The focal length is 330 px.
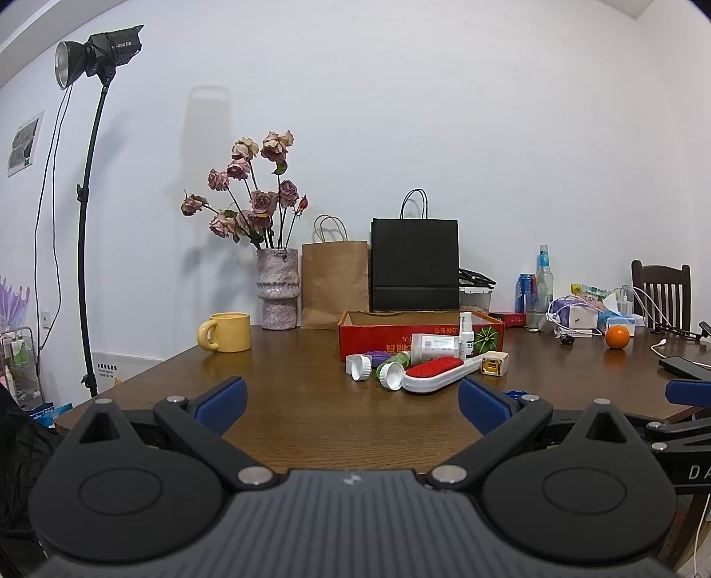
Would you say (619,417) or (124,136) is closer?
(619,417)

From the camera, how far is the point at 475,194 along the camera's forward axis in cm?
101.7

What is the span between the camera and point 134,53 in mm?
712

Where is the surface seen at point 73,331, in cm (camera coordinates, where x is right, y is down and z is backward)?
(-127.4, 15.5, -110.0)

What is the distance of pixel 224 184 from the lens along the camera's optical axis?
868mm

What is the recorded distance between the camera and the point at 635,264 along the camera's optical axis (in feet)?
3.010

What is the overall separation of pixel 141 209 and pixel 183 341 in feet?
1.765

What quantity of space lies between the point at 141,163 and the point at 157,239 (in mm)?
340

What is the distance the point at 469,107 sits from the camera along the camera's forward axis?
0.991 meters

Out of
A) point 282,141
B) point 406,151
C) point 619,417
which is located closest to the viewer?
point 619,417

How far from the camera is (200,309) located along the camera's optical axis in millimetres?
1080

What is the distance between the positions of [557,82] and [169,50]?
1683 mm

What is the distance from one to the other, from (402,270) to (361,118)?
0.543 meters

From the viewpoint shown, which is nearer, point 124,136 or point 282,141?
point 282,141

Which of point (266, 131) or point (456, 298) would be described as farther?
point (266, 131)

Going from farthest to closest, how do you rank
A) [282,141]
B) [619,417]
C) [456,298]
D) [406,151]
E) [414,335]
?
[406,151]
[456,298]
[282,141]
[414,335]
[619,417]

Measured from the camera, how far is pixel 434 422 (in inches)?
14.08

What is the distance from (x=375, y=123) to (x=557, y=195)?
0.701 metres

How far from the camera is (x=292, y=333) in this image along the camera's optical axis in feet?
3.001

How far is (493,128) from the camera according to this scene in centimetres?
99.3

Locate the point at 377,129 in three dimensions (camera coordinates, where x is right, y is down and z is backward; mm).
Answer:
(78, -561, -1011)

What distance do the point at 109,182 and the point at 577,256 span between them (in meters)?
1.886

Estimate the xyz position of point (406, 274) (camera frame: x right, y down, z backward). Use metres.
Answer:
(0.147, -0.065, -0.937)
